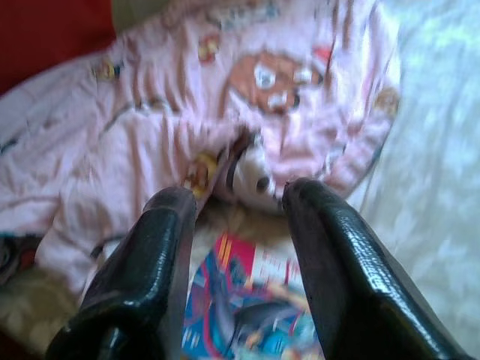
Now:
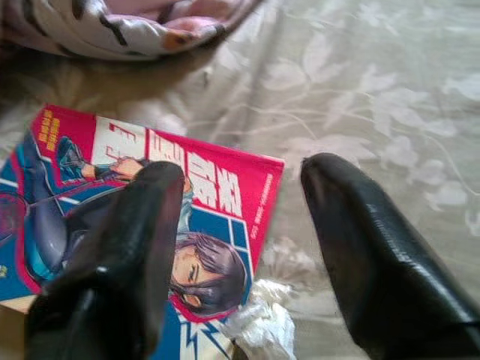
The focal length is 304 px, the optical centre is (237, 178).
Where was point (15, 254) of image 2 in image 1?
[203, 332]
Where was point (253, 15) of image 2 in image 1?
[359, 188]
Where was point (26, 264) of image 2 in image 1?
[210, 341]
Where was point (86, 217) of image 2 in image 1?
[246, 316]
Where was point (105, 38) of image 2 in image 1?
[270, 202]
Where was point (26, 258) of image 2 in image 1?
[210, 337]
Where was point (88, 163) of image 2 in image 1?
[249, 279]
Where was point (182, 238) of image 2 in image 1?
[309, 346]
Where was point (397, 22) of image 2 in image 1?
[469, 208]
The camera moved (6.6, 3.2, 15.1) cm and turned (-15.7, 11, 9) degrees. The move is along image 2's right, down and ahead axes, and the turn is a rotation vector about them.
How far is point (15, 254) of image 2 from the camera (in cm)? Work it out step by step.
Same point in image 1: (203, 332)
Lens distortion: small
Without the rotation = (203, 332) rotated by (15.7, -11, -9) degrees = (165, 249)
Shift in x = 165 - 15 = 150 px
Pixels from centre = 165 - 237 = -72 px
Depth = (focal length * move right - pixels from centre * move ahead) / shift = (304 * 6.6 - (-72) * 15.1) / 150 = (2006.4 - (-1087.2)) / 150 = 3093.6 / 150 = 20.6 cm
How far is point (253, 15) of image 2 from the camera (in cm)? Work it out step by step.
Same point in image 1: (359, 188)
Lens distortion: small
Without the rotation = (359, 188) rotated by (15.7, -11, -9) degrees = (292, 91)
Shift in y = 91 - 15 = 76 px
Pixels from centre = 91 - 178 = -87 px
Depth = (focal length * move down - pixels from centre * move ahead) / shift = (304 * 3.2 - (-87) * 15.1) / 76 = (972.8 - (-1313.7)) / 76 = 2286.5 / 76 = 30.1 cm
